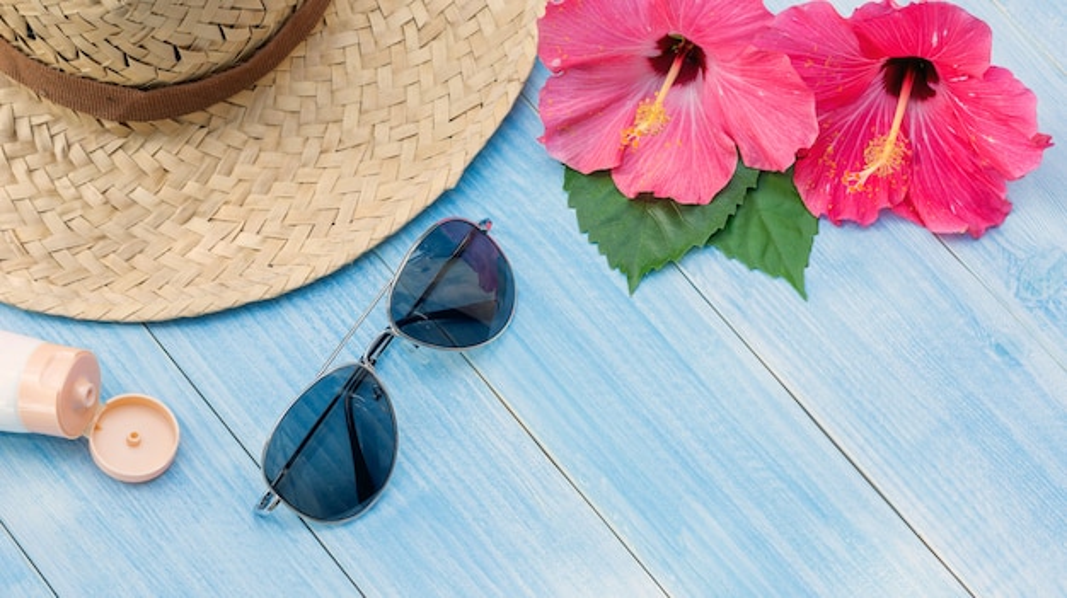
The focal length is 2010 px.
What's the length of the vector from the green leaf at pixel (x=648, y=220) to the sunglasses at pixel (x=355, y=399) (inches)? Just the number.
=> 5.3
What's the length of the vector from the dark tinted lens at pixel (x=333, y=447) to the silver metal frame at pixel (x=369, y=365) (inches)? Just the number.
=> 1.4
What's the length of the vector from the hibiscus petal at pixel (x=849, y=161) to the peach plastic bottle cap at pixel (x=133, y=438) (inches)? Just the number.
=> 11.6
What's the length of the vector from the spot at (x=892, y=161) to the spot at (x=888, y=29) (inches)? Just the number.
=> 2.4
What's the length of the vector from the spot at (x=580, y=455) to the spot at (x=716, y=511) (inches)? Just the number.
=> 2.3
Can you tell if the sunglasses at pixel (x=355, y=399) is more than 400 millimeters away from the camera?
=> yes
